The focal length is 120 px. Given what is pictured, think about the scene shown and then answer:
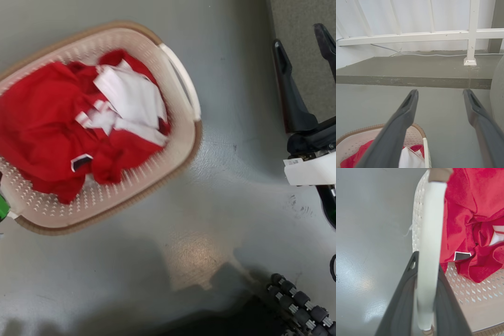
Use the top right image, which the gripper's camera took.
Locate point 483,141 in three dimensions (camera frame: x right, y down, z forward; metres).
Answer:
(0.037, 0.033, 0.062)

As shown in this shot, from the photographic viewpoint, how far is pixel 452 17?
736 millimetres

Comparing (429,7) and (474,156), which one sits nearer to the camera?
(474,156)

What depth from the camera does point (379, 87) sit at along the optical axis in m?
0.757

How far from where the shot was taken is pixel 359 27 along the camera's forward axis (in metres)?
0.818

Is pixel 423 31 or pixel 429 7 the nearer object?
pixel 429 7

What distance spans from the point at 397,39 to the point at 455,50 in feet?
1.335

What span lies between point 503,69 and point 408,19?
75.0cm

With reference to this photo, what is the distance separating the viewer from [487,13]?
2.157 ft

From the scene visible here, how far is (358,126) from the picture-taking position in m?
0.567

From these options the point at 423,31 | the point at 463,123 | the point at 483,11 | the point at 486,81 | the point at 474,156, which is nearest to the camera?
the point at 474,156

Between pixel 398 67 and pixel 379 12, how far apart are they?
0.426 meters

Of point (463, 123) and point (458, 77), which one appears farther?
point (458, 77)

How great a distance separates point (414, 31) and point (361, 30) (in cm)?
36.2

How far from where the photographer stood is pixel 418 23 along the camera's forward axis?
823 millimetres

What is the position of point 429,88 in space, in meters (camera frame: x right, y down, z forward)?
(0.058, 0.024, 0.653)

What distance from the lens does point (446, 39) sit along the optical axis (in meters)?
0.586

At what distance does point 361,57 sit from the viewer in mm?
935

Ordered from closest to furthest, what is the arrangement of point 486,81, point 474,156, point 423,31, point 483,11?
1. point 474,156
2. point 486,81
3. point 483,11
4. point 423,31

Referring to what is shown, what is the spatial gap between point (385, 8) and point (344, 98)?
0.646 metres

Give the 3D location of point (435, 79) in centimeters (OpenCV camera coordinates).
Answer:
(8.3, -2.3, 61.4)

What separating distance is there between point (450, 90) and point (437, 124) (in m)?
0.212

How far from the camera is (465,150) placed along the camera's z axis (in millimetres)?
375
